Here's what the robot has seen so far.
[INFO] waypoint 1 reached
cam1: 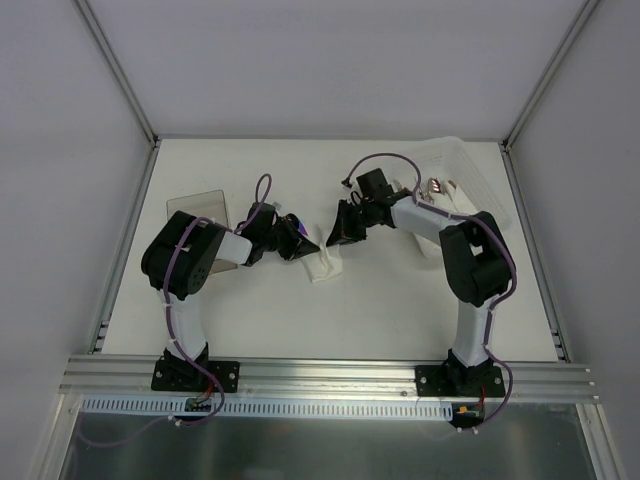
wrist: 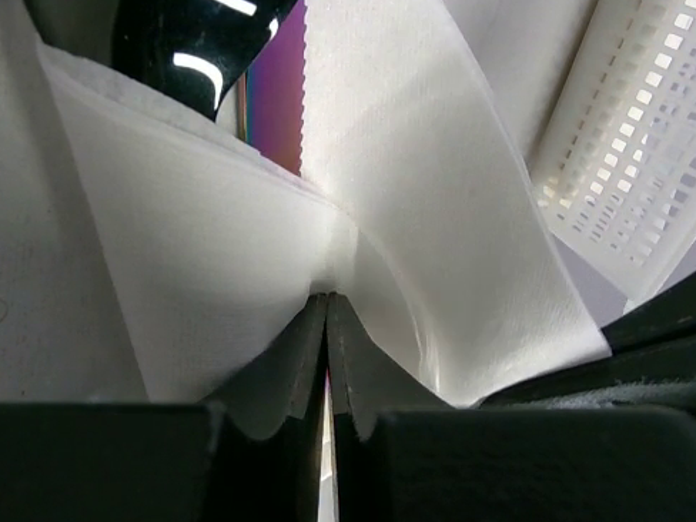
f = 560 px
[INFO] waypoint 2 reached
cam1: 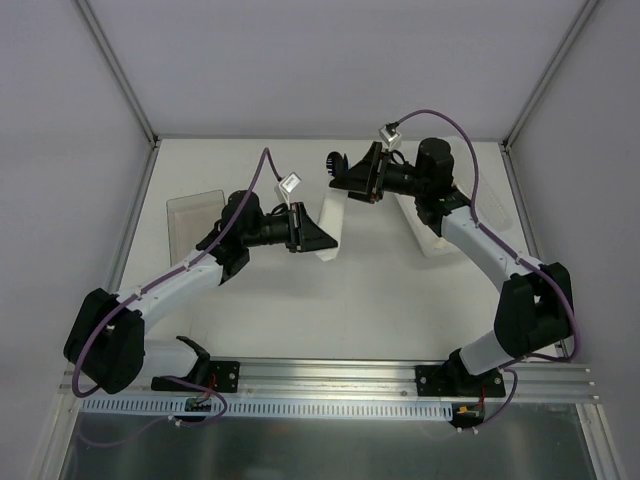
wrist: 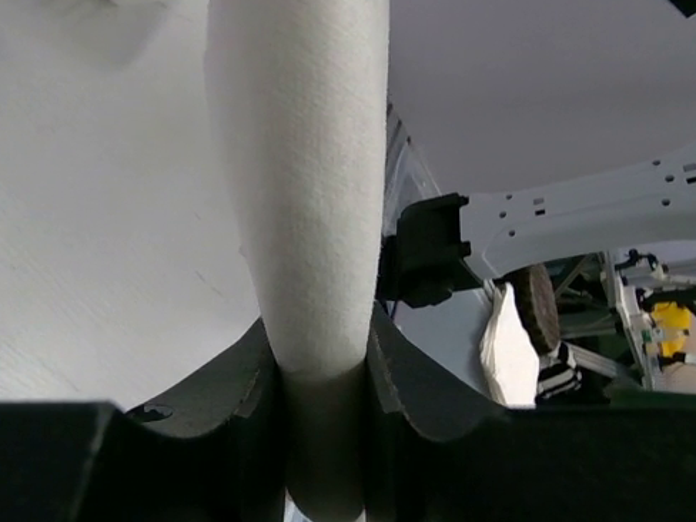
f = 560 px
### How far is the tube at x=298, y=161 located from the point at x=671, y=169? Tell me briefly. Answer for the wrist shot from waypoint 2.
Roughly 40.6 cm in a straight line.

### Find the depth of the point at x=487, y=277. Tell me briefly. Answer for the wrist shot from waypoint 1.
16.7 cm.

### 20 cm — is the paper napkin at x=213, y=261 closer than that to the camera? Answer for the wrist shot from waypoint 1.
yes

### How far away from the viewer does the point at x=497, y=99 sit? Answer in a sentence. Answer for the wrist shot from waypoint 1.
It's roughly 23.7 cm from the lens.

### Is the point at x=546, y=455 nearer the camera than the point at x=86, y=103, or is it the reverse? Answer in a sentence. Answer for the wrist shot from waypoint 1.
The point at x=546, y=455 is the nearer one.

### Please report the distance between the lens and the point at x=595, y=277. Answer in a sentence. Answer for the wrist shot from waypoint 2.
Its depth is about 266.4 cm.

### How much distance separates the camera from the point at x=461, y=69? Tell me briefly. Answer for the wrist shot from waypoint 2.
Close to 70.8 cm.

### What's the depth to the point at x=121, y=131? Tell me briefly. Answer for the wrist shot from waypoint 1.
Around 7.2 cm.

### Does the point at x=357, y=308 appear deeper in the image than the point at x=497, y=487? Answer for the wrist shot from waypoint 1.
yes

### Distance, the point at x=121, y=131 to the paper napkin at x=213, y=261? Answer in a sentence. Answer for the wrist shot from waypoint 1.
The distance is about 3.4 cm.

